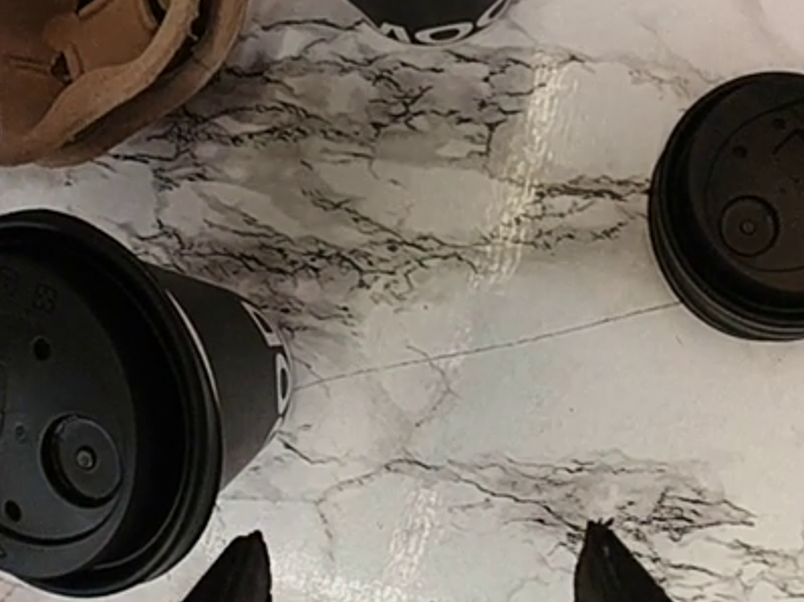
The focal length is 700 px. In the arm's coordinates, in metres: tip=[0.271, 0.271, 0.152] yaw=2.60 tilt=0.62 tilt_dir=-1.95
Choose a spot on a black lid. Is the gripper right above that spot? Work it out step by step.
Black lid: pixel (782, 194)
Going straight down, the gripper lands at: (466, 430)
Error right in the picture: about 0.102 m
Error up in the picture: about 0.073 m
Picture right, in the arm's axes = (cos(yaw), sin(yaw)) = (cos(2.60), sin(2.60)) = (-0.857, 0.516)
Picture up, in the arm's axes = (-sin(yaw), cos(yaw)) = (-0.516, -0.857)
Move = error right * picture right + error up * picture up = 0.102 * (-0.857, 0.516) + 0.073 * (-0.516, -0.857) = (-0.125, -0.010) m
Target = tip + move = (0.271, 0.271) + (-0.125, -0.010) = (0.146, 0.261) m
Length of the move = sqrt((-0.125)^2 + (-0.010)^2) = 0.125 m
Lined up (within 0.02 m)? 0.125 >= 0.02, so no
